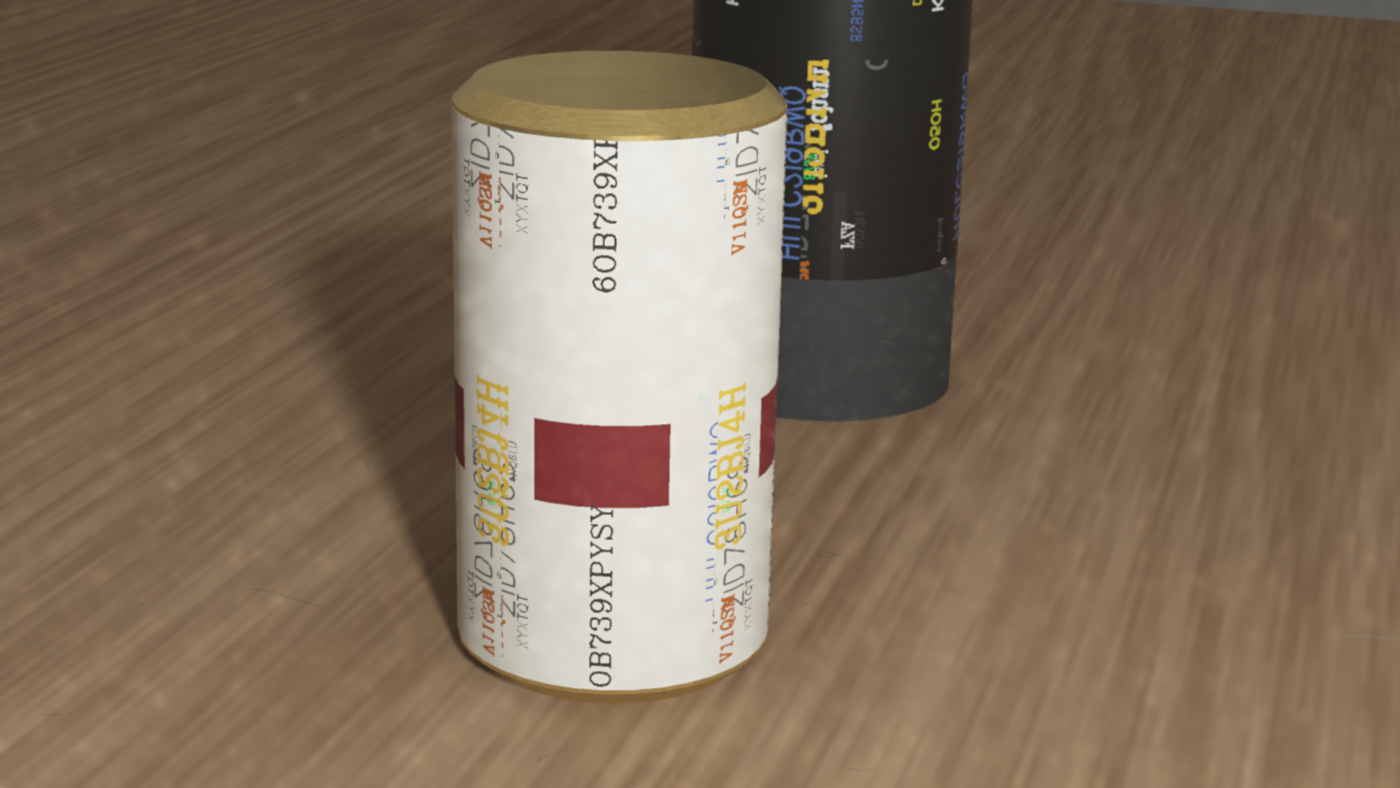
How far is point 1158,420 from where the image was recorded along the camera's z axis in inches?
25.11

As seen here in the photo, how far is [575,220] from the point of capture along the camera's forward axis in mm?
432

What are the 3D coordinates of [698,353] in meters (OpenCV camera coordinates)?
(0.000, -0.008, 0.444)

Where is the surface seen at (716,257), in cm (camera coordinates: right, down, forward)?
(0.3, -2.6, 44.0)

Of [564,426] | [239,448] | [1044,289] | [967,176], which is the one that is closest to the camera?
[564,426]

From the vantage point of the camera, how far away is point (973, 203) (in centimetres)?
86.1

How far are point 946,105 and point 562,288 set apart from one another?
210 mm

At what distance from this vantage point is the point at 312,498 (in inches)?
22.40

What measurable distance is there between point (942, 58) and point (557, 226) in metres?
0.21

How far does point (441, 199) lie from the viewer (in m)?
0.85

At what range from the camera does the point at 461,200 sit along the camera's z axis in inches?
17.71

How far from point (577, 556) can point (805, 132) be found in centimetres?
18.9

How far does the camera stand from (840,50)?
23.51 inches

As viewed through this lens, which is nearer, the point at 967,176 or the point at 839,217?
the point at 839,217

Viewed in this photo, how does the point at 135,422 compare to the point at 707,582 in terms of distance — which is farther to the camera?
the point at 135,422

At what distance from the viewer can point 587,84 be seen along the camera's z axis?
1.474ft

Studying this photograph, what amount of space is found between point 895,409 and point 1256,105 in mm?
471
